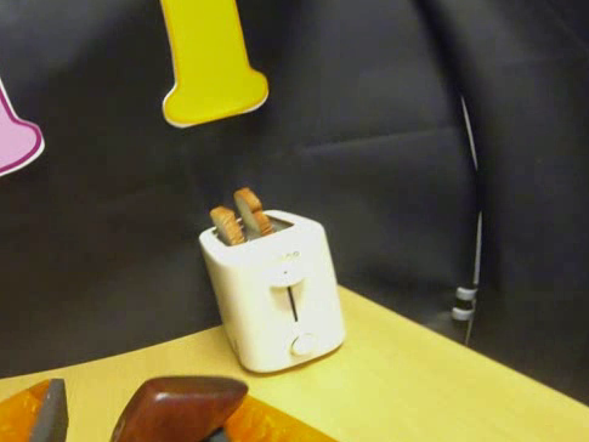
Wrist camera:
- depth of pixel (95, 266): 455 millimetres
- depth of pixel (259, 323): 399 millimetres
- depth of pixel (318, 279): 405 millimetres
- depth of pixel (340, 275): 614 millimetres
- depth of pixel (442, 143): 581 millimetres
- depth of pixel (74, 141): 389 millimetres
